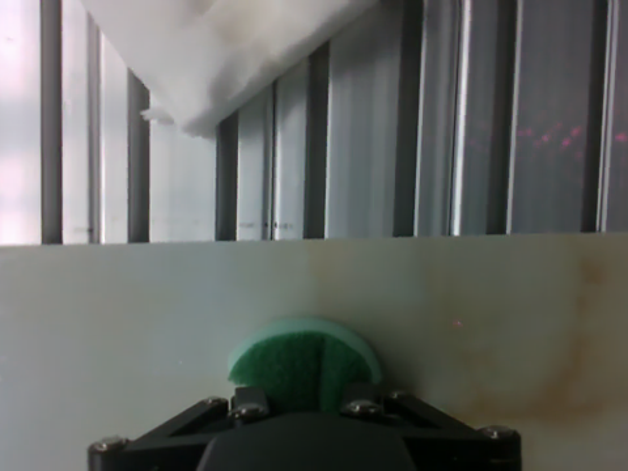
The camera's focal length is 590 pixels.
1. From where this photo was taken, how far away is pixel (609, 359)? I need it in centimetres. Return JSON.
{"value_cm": 26.0}
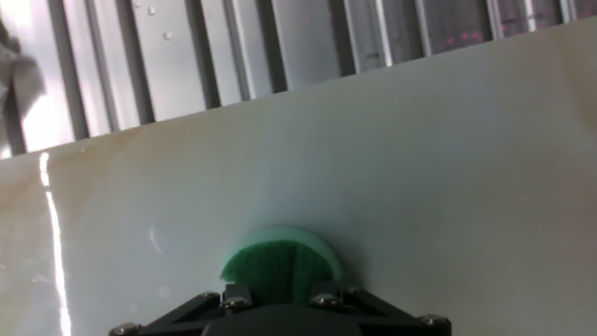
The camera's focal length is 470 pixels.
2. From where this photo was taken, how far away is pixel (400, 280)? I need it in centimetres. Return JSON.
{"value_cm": 26.9}
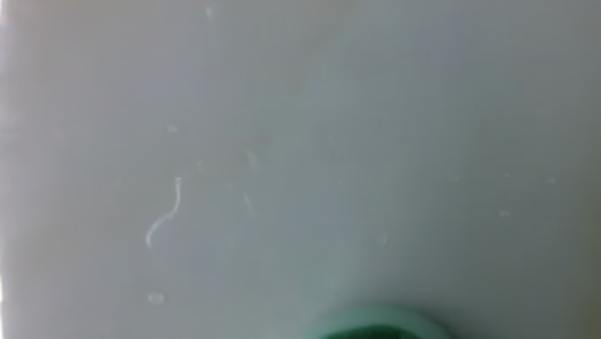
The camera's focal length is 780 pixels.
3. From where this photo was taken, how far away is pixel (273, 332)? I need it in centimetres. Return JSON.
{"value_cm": 27.1}
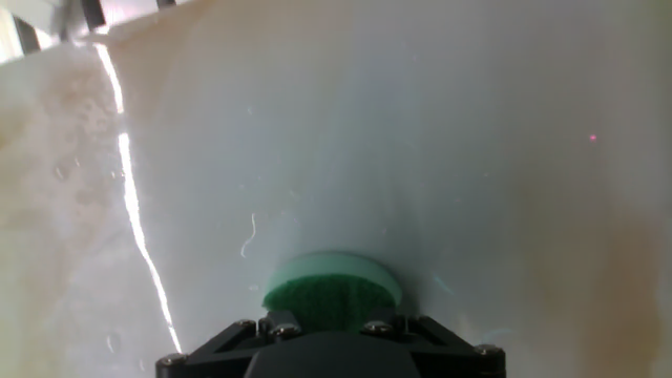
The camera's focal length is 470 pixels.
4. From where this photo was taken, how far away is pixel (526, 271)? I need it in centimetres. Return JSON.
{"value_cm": 25.8}
